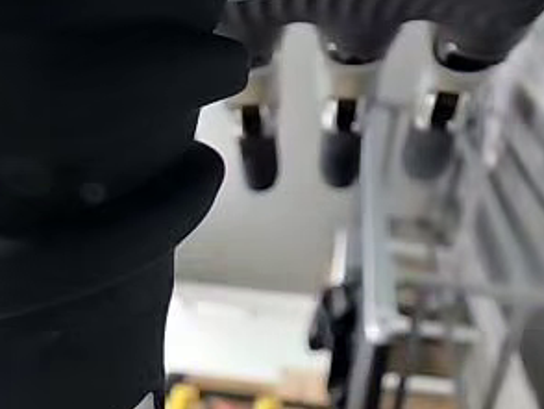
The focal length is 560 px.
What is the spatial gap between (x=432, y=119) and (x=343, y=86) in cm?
2.8

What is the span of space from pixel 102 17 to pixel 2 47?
0.033 ft

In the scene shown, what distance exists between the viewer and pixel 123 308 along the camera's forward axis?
79 mm

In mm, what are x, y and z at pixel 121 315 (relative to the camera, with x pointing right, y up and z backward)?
(-22, -16, -80)

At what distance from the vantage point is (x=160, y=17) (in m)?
0.06

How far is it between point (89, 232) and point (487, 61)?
0.12m

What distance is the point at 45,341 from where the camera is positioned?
0.239ft

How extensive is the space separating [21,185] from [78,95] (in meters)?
0.01

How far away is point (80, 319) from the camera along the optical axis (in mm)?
75

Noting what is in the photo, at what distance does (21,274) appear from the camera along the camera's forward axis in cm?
6.1

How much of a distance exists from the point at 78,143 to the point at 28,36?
11 mm

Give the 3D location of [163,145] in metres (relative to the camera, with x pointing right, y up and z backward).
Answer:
(-0.013, 0.007, -0.068)

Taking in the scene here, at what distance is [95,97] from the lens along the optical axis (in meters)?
0.06

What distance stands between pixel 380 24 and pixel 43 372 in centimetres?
9.5

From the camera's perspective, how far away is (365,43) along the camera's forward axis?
0.441 feet

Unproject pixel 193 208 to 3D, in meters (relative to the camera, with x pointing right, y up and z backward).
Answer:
(-0.011, -0.001, -0.079)

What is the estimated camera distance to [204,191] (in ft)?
0.27

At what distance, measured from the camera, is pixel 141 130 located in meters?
0.06
